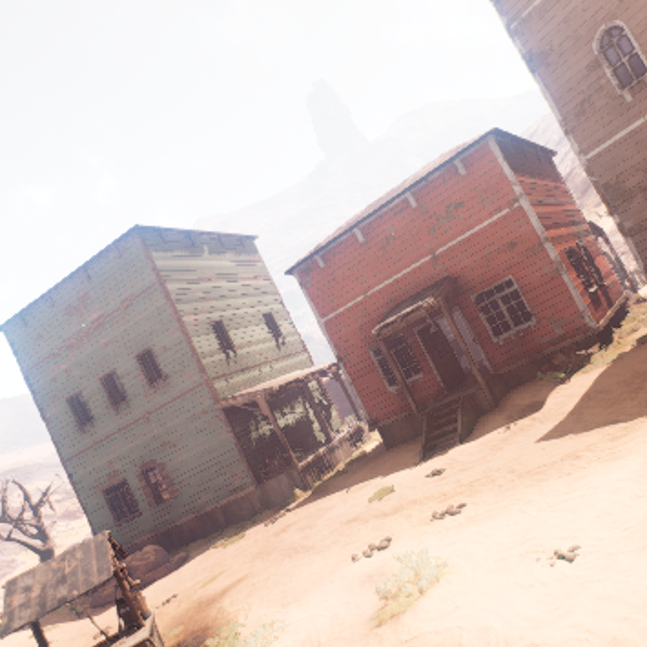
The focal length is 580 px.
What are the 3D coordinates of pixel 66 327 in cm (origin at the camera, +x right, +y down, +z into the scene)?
(-999, 12, 2331)

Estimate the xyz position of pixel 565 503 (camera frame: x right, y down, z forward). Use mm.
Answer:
(3160, 2338, 7446)

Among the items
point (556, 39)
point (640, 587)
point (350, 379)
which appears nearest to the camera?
point (640, 587)

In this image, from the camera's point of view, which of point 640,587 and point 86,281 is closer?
point 640,587

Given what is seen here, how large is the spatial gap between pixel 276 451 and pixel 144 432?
16.2ft

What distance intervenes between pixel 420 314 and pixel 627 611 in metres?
11.7

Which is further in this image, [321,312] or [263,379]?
[263,379]

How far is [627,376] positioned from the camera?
1184cm

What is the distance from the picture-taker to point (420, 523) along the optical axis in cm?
970

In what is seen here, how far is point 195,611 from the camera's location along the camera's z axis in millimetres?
11947

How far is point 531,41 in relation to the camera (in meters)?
14.8

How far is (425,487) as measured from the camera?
39.2 ft

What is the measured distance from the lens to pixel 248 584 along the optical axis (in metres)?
11.6

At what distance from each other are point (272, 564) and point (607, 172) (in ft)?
40.2

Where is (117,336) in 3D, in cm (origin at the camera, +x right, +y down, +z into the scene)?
(-769, 46, 2231)

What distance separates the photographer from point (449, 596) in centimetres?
648

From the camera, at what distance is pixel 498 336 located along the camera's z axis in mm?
17010

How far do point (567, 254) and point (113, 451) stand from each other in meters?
17.8

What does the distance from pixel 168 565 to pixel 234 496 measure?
316cm

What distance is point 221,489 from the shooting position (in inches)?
828

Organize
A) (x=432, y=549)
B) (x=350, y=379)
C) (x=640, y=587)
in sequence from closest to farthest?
(x=640, y=587) → (x=432, y=549) → (x=350, y=379)

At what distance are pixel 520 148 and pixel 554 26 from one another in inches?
184

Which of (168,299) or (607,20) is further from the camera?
(168,299)
